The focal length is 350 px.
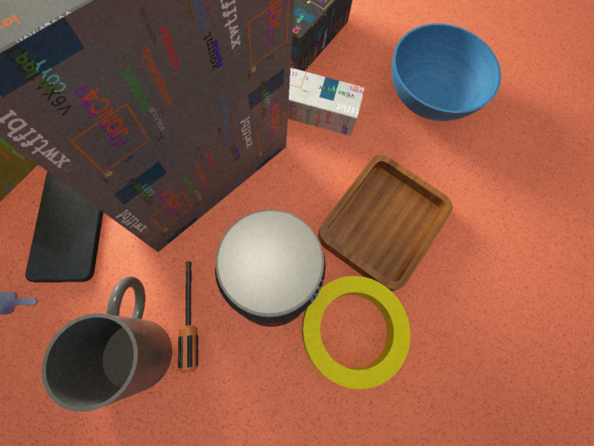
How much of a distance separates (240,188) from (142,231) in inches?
5.12

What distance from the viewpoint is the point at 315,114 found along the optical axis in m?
0.437

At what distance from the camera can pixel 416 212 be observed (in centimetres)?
42.9

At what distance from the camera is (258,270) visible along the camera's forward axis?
0.865 feet

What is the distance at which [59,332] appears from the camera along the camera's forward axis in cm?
27.7

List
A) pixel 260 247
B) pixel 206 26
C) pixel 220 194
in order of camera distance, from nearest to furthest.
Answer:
pixel 206 26 < pixel 260 247 < pixel 220 194

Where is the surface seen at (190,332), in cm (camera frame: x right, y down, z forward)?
(-10.7, 11.0, 35.8)

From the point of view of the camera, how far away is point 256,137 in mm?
369

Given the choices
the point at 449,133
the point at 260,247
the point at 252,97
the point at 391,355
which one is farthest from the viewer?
the point at 449,133

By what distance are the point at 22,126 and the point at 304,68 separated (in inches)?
14.78

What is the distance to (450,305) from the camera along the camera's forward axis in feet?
1.310

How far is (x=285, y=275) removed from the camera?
0.865 ft

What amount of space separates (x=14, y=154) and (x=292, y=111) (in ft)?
1.032

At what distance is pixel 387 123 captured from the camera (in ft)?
1.538

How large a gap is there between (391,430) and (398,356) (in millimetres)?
75

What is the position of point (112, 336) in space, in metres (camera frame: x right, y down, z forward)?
(-0.190, 0.117, 0.365)

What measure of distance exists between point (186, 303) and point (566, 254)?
44.5cm

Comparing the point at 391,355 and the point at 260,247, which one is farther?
the point at 391,355

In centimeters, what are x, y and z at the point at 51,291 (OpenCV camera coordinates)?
(-26.2, 7.3, 37.9)

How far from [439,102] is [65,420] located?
563 mm

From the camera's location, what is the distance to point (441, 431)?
0.359 m
